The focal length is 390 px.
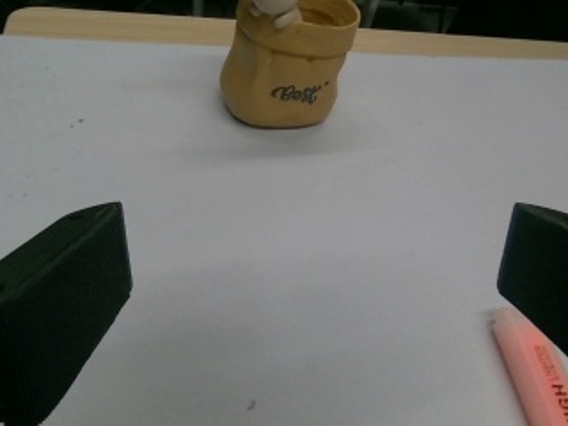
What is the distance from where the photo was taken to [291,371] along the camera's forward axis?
171mm

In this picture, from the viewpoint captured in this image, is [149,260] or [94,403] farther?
[149,260]

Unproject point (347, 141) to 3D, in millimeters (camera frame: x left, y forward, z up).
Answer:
(-47, 286, 53)

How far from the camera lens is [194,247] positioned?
8.00 inches

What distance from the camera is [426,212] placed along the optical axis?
25.4cm

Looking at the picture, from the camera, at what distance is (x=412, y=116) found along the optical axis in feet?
1.06

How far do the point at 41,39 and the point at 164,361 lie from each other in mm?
273

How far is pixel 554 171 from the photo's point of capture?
0.31 m

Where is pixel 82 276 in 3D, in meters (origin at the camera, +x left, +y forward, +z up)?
(0.037, 0.071, -0.012)

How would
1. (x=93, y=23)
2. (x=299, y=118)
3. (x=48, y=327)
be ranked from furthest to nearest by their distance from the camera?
1. (x=93, y=23)
2. (x=299, y=118)
3. (x=48, y=327)

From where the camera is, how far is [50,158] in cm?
22.3

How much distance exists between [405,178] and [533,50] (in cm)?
42.4

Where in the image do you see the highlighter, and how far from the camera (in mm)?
(540,373), 181 mm

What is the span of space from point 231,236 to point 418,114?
0.21 m

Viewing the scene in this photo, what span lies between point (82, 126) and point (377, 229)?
0.20m

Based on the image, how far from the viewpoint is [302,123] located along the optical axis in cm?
27.8

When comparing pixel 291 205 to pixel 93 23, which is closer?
pixel 291 205

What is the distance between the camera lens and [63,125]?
24.2cm

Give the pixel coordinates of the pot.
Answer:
(291, 61)
